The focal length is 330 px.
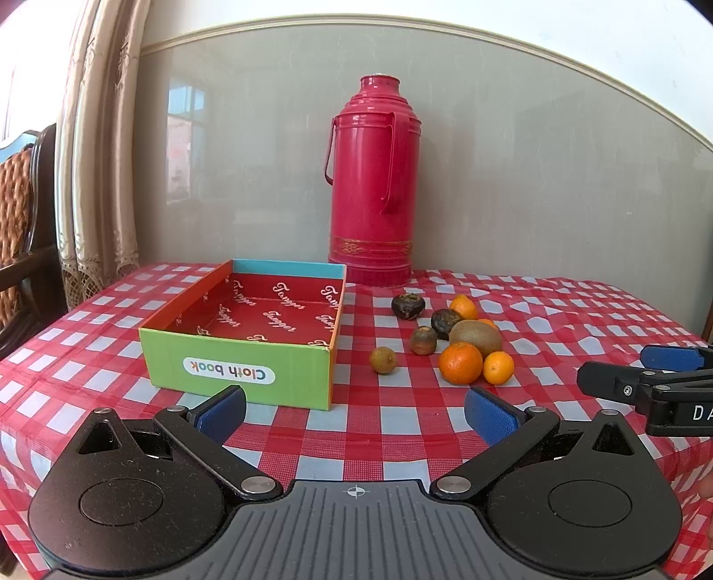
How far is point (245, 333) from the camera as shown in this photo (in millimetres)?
366

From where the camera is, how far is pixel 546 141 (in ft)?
1.918

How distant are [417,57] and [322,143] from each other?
0.278 m

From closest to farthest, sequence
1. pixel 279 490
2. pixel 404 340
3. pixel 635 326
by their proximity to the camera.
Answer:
pixel 279 490
pixel 404 340
pixel 635 326

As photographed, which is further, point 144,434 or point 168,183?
point 168,183

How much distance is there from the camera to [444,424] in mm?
245

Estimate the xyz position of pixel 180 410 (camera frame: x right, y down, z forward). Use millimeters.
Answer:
(-56, 33, 92)

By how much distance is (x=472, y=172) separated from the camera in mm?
620

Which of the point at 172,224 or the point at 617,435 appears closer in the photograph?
the point at 617,435

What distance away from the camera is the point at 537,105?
55.5 centimetres

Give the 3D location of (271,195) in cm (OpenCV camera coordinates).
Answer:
(-17.4, -23.2, 64.4)

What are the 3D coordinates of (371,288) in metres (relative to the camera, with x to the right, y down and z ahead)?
(0.024, -0.031, 0.521)

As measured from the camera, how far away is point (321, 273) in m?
0.455

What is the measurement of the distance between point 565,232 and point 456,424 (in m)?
0.639

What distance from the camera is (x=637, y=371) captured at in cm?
11.6

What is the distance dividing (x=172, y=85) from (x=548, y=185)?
2.902ft

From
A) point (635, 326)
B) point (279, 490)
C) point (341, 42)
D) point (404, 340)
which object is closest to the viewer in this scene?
point (279, 490)

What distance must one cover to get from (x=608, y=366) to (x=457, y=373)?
0.540ft

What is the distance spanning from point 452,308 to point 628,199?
68.2 cm

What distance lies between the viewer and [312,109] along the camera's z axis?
0.581 metres

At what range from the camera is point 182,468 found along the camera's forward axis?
0.199 feet

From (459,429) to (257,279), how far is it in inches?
13.41

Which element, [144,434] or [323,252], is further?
[323,252]
